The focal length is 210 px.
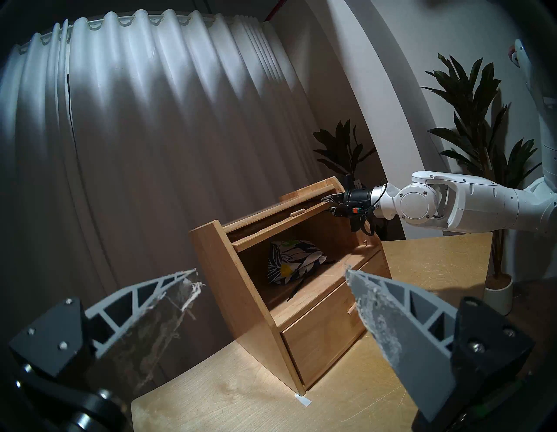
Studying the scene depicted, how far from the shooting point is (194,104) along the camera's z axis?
4.462 ft

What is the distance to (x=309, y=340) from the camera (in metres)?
0.406

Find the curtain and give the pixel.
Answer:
[151, 89]

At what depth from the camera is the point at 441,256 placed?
2.215ft

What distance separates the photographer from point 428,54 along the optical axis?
1145mm

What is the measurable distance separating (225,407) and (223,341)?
30.50 inches

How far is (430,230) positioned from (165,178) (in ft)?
4.876

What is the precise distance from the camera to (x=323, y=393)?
36.9 cm

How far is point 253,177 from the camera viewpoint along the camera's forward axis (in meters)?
1.473

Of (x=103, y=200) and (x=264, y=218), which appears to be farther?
(x=103, y=200)

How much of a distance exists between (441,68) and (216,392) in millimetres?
1991

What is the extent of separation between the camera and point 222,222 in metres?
1.295

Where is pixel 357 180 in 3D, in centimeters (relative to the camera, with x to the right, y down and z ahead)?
(67.7, -28.5, 171.1)

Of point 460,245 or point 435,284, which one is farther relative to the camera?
point 460,245

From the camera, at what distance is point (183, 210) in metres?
1.187

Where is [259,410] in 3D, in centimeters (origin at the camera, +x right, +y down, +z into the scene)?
(-3.2, 40.0, 37.2)

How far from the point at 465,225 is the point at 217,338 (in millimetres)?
1200

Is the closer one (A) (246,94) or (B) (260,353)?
(B) (260,353)
